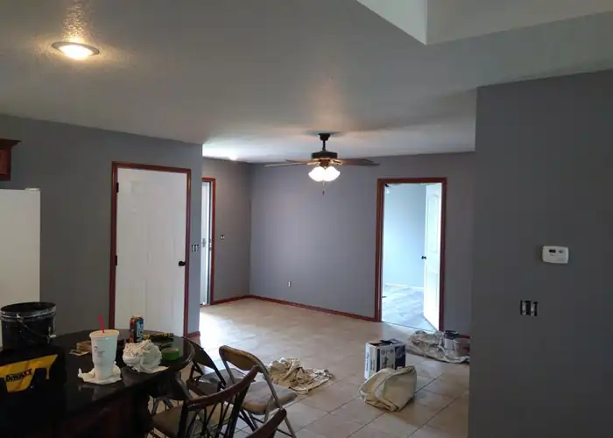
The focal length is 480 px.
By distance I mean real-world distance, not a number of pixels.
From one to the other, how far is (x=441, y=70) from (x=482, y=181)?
770 millimetres

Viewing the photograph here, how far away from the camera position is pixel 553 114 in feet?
8.86

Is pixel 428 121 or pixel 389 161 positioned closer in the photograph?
pixel 428 121

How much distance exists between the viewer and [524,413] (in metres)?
2.79

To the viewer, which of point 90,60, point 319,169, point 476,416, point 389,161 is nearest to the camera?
point 90,60

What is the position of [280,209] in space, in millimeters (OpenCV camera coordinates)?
(-435, -155, 8047)

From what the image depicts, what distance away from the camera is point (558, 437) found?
8.80 feet

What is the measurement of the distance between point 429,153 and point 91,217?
4.24 m

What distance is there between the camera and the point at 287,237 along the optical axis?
796 centimetres

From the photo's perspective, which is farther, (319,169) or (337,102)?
(319,169)

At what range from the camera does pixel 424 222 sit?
31.1ft

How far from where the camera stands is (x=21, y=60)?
2.52 meters

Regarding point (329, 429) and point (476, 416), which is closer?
point (476, 416)

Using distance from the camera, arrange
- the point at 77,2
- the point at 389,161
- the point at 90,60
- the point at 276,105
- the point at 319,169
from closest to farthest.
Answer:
1. the point at 77,2
2. the point at 90,60
3. the point at 276,105
4. the point at 319,169
5. the point at 389,161

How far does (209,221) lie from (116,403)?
19.1 ft

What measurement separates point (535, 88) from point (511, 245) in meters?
0.92

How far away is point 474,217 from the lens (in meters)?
2.98

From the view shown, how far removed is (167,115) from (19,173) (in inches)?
56.5

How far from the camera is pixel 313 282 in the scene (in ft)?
25.0

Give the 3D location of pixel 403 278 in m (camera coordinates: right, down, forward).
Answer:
(2.00, 1.22, 9.85)

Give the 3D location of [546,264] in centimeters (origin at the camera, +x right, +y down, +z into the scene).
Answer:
(137, 26, 274)

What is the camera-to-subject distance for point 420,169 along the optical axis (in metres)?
6.55

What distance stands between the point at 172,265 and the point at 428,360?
3.08 meters
